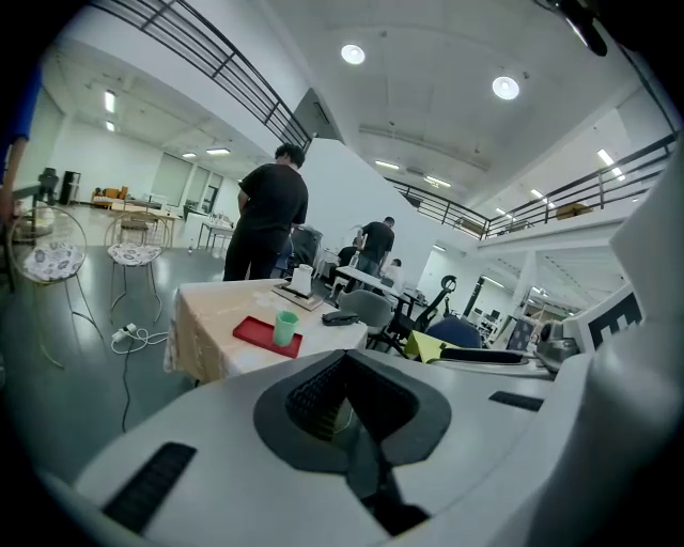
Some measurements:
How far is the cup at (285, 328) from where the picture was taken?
41 cm
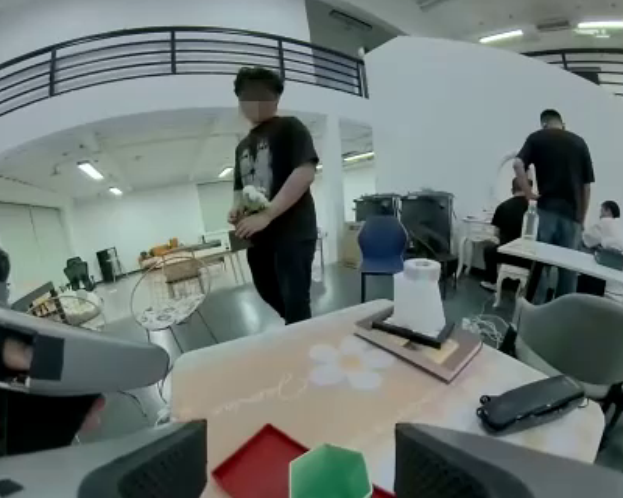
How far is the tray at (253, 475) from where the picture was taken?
18 cm
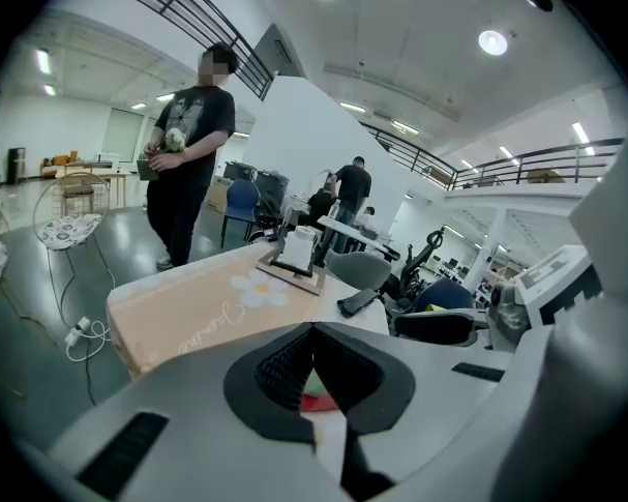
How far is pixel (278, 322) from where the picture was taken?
34 cm
